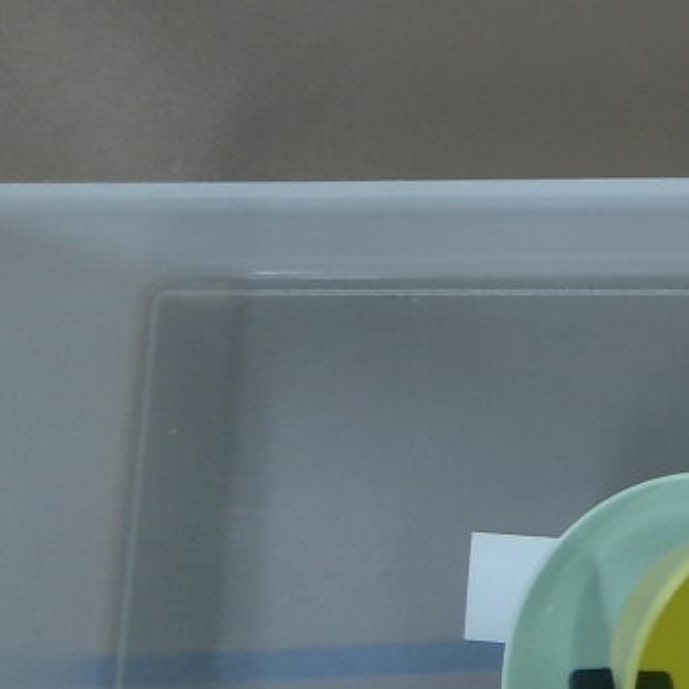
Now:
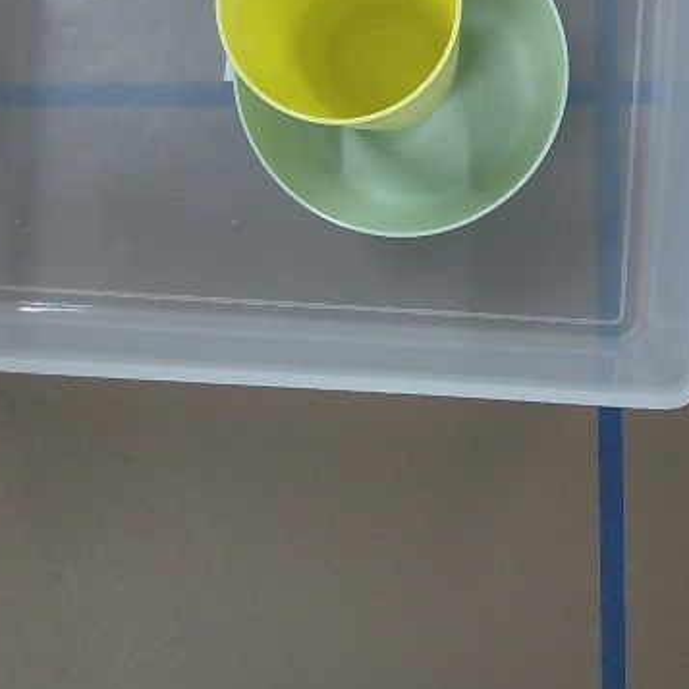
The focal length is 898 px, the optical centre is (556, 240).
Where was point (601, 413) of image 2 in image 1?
out of view
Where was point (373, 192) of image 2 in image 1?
out of view
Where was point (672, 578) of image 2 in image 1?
out of view
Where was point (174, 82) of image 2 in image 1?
[405, 644]
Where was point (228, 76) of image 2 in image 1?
[468, 635]
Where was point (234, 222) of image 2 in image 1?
out of view
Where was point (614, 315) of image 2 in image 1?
out of view
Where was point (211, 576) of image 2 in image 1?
out of view
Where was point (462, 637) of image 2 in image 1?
out of view
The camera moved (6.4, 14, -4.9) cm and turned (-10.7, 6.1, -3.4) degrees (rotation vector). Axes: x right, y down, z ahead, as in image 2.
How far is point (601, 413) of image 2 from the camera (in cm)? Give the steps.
Same point in image 1: out of view, so can't triangulate
Depth by eye ≈ 37.0 cm
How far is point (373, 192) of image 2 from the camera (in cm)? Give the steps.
Same point in image 1: out of view, so can't triangulate
Depth by eye ≈ 35.9 cm
